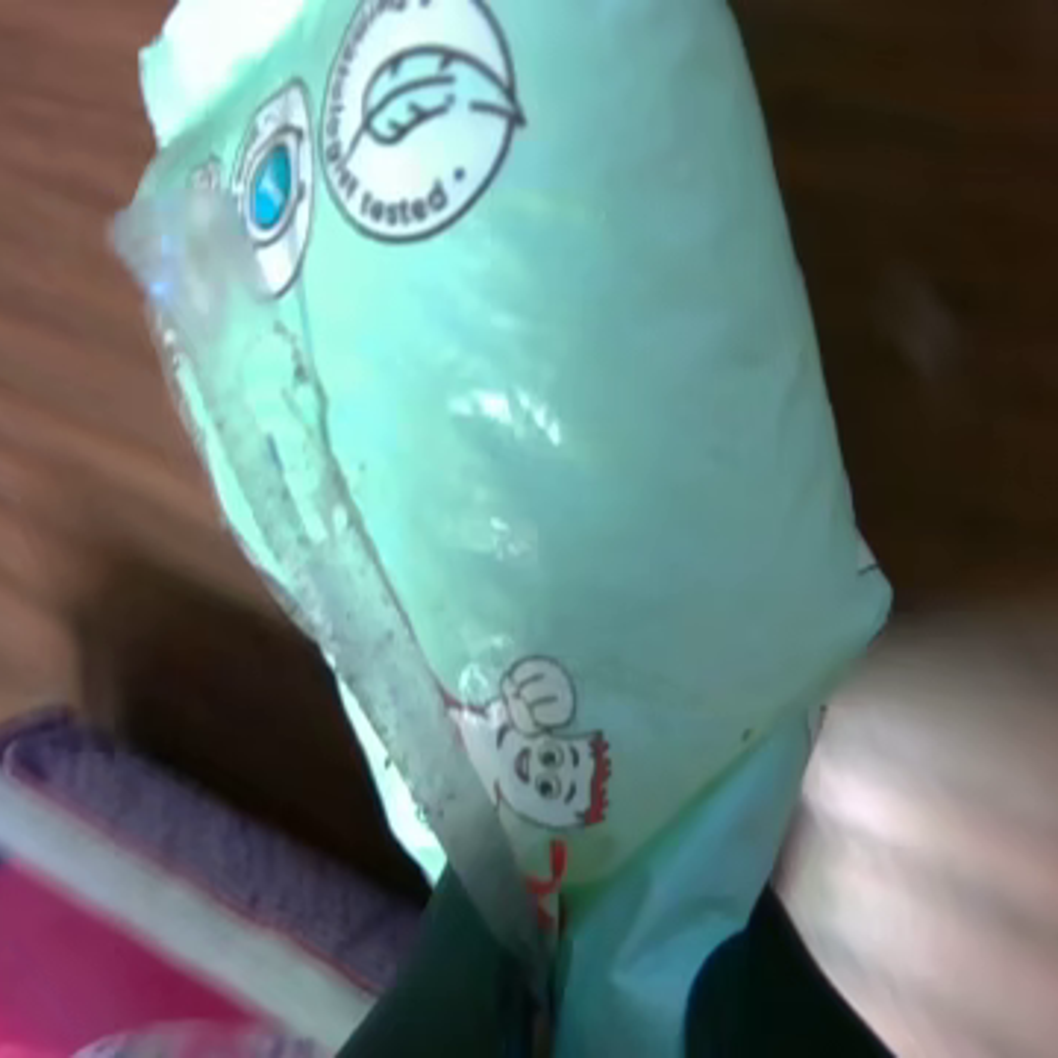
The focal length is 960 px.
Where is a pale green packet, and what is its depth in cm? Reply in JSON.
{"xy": [509, 354], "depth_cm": 6.6}
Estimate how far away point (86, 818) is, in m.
0.122
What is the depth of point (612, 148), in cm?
6.4
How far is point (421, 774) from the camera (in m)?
0.074
